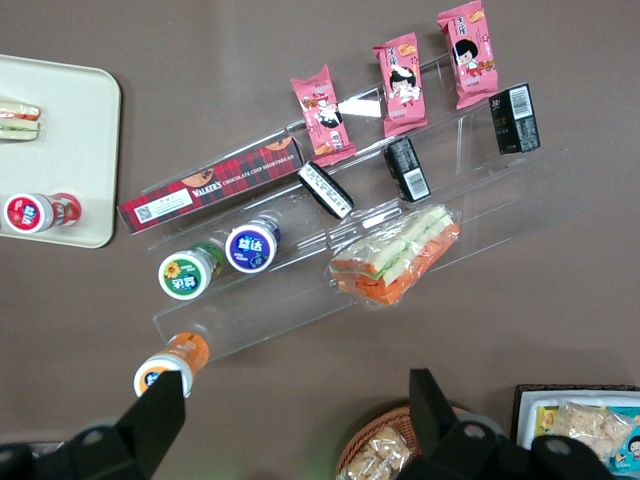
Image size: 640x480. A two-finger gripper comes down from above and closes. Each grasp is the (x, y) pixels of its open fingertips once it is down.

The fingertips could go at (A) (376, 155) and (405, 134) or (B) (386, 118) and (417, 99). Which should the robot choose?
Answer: A

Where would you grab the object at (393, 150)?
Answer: [[384, 180], [423, 163]]

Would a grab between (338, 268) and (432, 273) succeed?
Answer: No

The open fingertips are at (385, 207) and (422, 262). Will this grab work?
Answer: No

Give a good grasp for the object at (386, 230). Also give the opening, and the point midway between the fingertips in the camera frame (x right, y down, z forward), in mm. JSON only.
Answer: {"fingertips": [[369, 240], [406, 297]], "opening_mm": 66, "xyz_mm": [60, 27, 366]}

